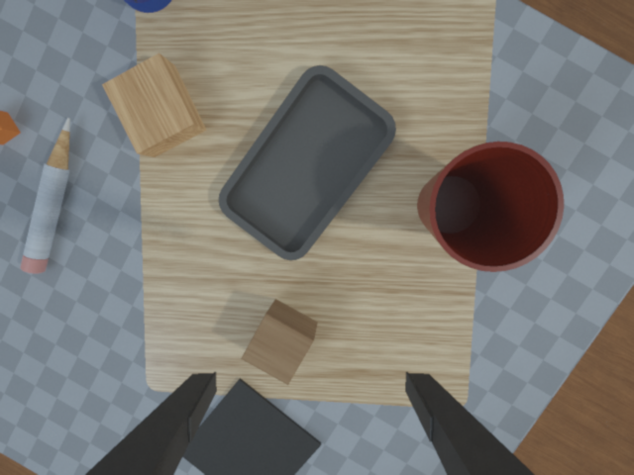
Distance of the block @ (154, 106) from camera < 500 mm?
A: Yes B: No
A

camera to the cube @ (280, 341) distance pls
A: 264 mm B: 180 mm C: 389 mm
A

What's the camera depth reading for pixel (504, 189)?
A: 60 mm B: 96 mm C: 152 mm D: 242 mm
D

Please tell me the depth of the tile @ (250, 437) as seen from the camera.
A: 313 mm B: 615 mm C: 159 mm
A

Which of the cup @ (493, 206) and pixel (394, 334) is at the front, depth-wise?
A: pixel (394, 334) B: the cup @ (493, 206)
B

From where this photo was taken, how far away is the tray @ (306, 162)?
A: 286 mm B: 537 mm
A

